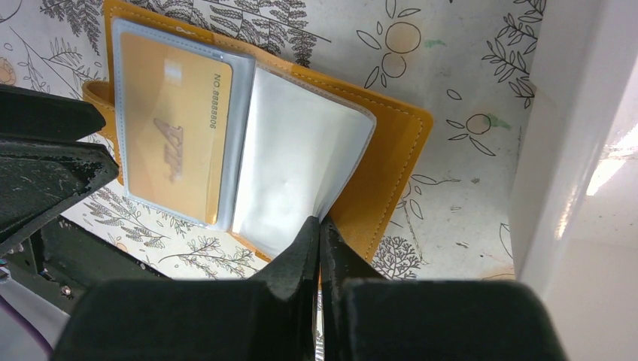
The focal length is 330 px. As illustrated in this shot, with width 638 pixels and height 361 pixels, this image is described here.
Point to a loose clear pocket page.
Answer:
(297, 165)

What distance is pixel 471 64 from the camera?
0.378 feet

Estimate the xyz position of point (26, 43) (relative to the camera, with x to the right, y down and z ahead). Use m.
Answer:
(-0.172, -0.082, 0.188)

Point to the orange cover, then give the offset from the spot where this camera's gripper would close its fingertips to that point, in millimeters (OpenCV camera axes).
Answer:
(391, 162), offset (30, -27, -14)

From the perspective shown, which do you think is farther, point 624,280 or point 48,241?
point 48,241

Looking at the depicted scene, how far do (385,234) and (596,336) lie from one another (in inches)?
3.93

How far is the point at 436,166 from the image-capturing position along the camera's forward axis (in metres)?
0.134

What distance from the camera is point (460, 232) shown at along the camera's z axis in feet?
0.468

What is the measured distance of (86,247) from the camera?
254 mm

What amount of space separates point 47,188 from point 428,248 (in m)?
0.155

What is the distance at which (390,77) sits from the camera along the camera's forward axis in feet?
0.415

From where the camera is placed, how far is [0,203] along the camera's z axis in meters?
0.110

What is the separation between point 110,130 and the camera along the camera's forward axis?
0.561 ft

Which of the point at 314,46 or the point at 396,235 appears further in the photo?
the point at 396,235

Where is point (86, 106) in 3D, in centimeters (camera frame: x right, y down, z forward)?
(-10.9, -3.6, 14.9)

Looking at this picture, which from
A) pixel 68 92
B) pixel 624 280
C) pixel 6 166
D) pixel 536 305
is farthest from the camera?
pixel 68 92

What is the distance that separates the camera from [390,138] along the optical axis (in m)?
0.132

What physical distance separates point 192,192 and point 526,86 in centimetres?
15.2

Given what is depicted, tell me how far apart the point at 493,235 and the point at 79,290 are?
0.323m
